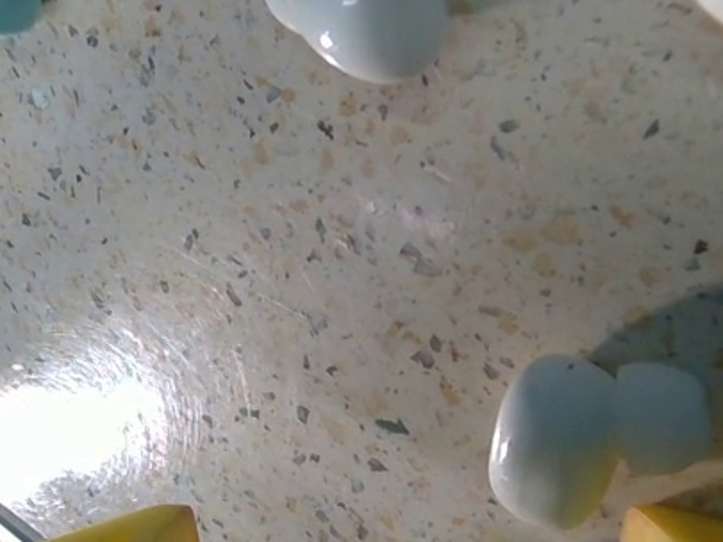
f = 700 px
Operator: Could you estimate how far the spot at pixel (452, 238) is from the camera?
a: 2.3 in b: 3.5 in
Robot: b
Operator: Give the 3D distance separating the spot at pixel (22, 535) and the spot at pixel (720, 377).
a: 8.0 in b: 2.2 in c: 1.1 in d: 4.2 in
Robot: a
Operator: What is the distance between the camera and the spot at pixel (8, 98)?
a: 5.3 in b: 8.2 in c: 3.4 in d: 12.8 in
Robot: a
